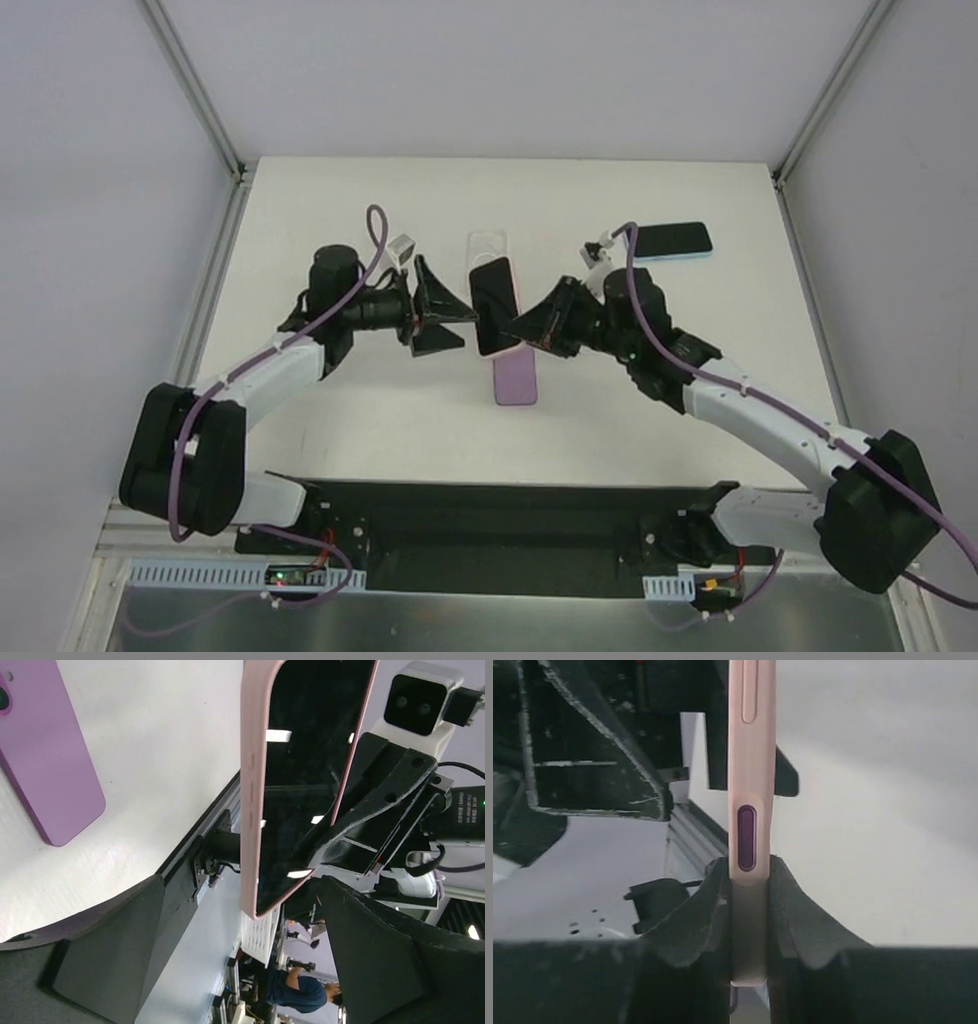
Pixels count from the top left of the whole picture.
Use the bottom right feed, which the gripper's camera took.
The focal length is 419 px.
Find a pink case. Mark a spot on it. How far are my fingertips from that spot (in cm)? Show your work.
Where the fingertips would meet: at (751, 865), depth ~ 14.9 cm
Pink case: at (753, 713), depth ~ 10.5 cm
Forward = object depth - fingertip depth = 10.5 - 14.9 = -4.4 cm
Right of the fingertips ~ 0.1 cm
Down from the fingertips ~ -4.3 cm
Total distance = sqrt(forward**2 + right**2 + down**2) = sqrt((-4.4)**2 + 0.1**2 + (-4.3)**2) = 6.2 cm
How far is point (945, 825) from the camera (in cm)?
30.4
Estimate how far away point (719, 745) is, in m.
0.26
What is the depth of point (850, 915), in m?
0.39
